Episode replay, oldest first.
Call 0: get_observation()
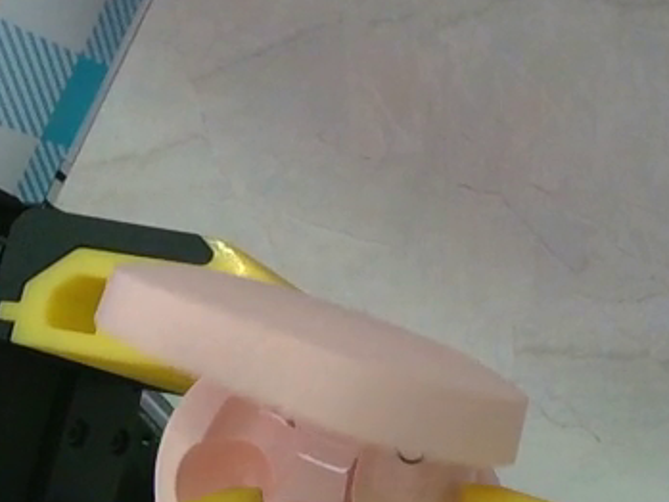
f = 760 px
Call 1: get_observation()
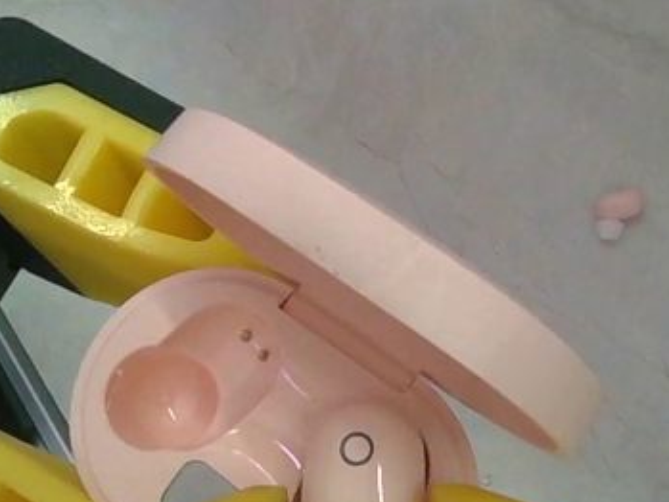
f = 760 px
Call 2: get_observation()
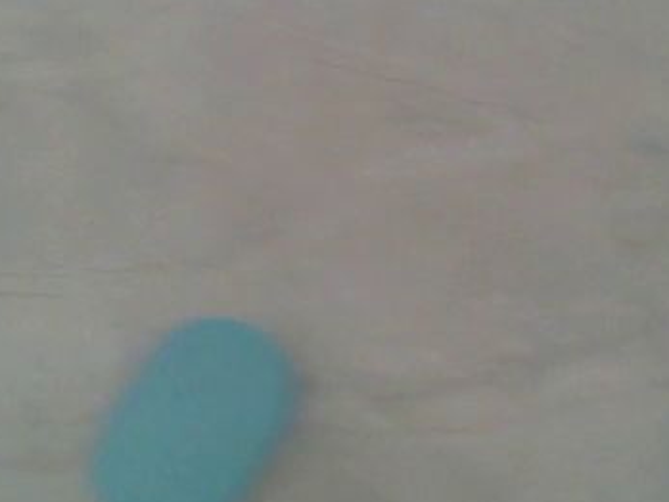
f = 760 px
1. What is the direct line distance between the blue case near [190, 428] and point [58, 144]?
10.4 cm
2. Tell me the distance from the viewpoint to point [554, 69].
24.2 cm
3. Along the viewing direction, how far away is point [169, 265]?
22.6 cm
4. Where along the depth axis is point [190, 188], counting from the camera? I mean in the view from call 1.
8.3 cm
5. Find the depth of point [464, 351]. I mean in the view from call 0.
40.7 cm
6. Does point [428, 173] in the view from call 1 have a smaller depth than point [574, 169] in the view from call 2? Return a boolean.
False
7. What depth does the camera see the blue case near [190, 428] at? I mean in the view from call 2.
19.0 cm
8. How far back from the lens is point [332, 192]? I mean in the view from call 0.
47.8 cm
